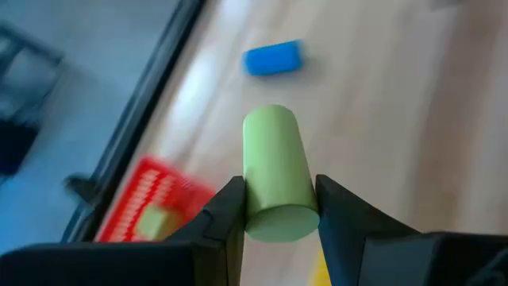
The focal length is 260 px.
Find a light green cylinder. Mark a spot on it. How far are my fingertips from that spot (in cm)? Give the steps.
Where the fingertips would meet: at (279, 190), depth ≈ 11.0 cm
Light green cylinder: at (282, 217), depth ≈ 9.4 cm
Forward = object depth - fingertip depth = 9.4 - 11.0 = -1.6 cm
Right of the fingertips ≈ 0.0 cm
Down from the fingertips ≈ 0.7 cm
Distance = sqrt(forward^2 + right^2 + down^2) = sqrt((-1.6)^2 + 0.0^2 + 0.7^2) = 1.7 cm
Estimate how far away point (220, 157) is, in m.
0.302
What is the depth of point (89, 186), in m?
0.352
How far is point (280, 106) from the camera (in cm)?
12.9
